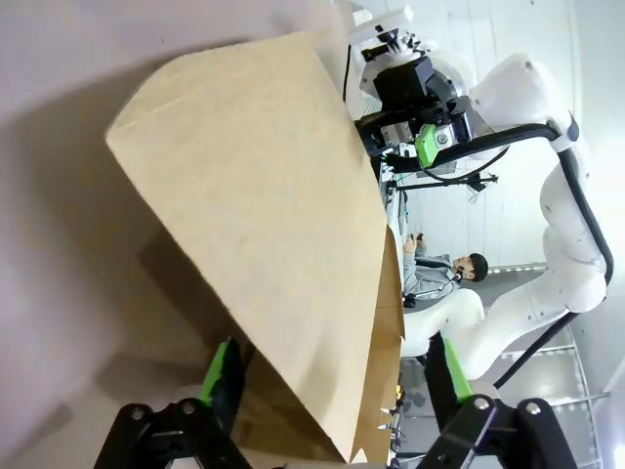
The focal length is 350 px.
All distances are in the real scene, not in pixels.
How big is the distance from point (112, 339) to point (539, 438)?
16.5 cm

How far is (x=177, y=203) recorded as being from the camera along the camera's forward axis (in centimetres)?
9.1

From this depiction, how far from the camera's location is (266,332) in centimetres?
11.6

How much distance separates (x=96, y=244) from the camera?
13.2 cm

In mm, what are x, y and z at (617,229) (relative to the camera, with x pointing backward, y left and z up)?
(-2041, -2400, 84)

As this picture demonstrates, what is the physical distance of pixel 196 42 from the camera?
20.1 cm

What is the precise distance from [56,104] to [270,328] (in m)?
0.125

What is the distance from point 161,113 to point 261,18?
270 millimetres

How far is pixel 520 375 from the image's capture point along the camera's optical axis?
8.818 ft

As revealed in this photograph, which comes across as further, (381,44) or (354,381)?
(381,44)

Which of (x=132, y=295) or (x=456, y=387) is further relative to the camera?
(x=132, y=295)

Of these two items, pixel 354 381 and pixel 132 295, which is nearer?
pixel 132 295

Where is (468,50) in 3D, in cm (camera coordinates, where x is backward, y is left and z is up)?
(-237.0, -124.7, 152.0)

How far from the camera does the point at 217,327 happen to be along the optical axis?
21.2 centimetres

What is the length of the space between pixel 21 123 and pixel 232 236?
95mm

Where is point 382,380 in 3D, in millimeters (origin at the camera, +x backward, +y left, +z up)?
(-392, -82, -167)

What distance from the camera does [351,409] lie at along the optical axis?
0.171 metres

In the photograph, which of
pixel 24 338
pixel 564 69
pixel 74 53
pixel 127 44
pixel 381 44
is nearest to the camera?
pixel 24 338

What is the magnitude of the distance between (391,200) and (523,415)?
2001 millimetres

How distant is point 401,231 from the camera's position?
2.241 meters

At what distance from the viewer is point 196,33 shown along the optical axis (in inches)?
7.85

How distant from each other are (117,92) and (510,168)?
340.4 centimetres

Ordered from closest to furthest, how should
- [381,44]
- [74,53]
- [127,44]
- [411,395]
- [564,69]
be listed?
[74,53]
[127,44]
[381,44]
[564,69]
[411,395]
